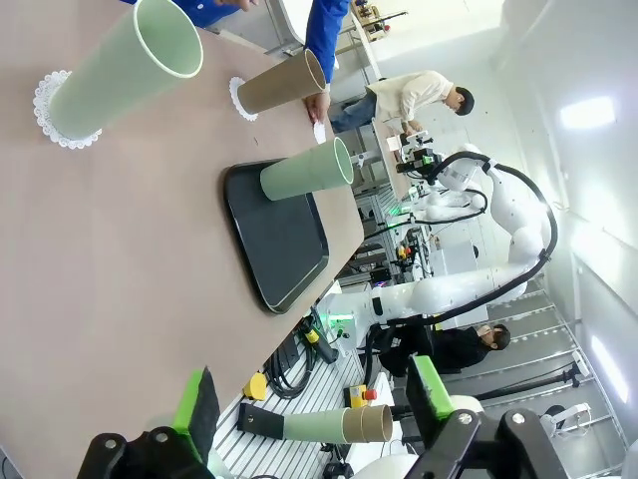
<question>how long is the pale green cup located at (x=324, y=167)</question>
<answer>17.0 centimetres.</answer>
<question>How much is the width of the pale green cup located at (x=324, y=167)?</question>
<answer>7.1 centimetres.</answer>
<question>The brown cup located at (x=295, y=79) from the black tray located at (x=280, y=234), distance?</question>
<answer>29.0 centimetres.</answer>
